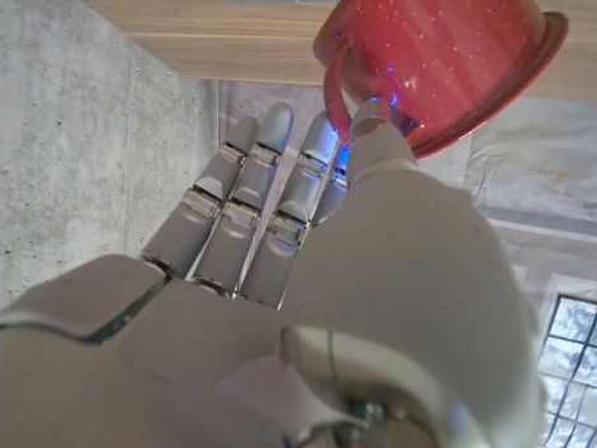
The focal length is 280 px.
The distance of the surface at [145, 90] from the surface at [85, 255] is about 28.8 centimeters.
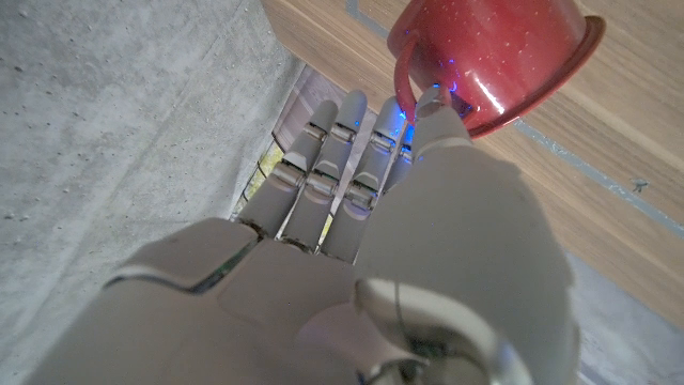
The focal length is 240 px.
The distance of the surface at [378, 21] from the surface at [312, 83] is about 30.7 centimeters.
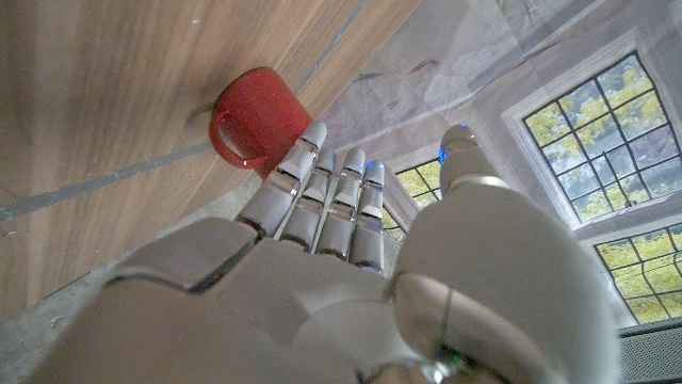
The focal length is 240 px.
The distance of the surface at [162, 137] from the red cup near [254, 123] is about 7.5 centimeters.
